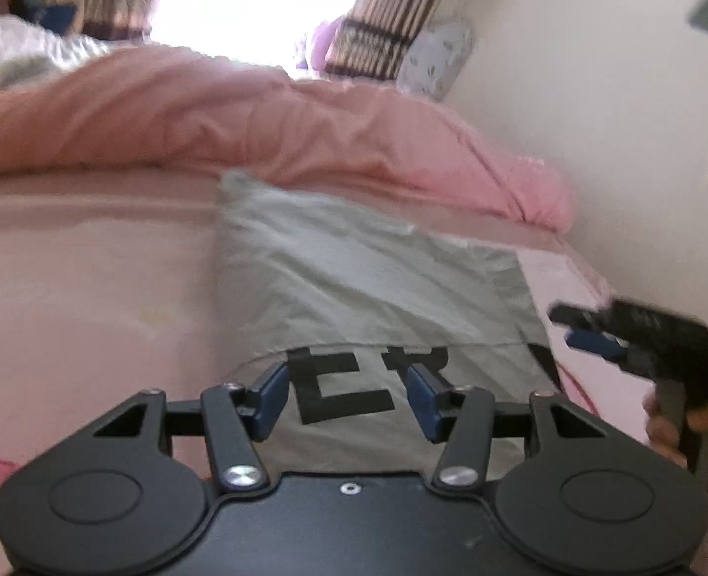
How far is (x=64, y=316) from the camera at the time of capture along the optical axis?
0.721 ft

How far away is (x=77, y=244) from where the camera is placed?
0.278m

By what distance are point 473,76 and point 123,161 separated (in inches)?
83.17

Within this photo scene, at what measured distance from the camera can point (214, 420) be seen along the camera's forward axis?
8.2 centimetres

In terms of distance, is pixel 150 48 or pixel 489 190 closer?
pixel 150 48

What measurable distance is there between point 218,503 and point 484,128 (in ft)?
6.991

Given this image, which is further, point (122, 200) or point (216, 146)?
point (216, 146)

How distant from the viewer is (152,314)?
25.9 cm

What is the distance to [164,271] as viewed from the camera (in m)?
0.299

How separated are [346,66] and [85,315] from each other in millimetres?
2269

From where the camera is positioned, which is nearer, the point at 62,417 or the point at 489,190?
the point at 62,417

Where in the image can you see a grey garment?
(343,275)

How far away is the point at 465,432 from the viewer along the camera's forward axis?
77 millimetres

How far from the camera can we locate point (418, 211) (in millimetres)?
600

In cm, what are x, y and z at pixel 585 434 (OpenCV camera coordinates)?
(5.8, 3.7, 7.4)

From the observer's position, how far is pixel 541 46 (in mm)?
1409

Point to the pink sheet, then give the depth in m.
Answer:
(72,295), 0.237 m

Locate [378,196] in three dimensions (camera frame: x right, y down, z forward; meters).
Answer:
(0.040, -0.148, 0.585)

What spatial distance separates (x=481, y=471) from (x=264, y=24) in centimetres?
308.3

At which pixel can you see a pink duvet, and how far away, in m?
[244, 122], 0.483 m
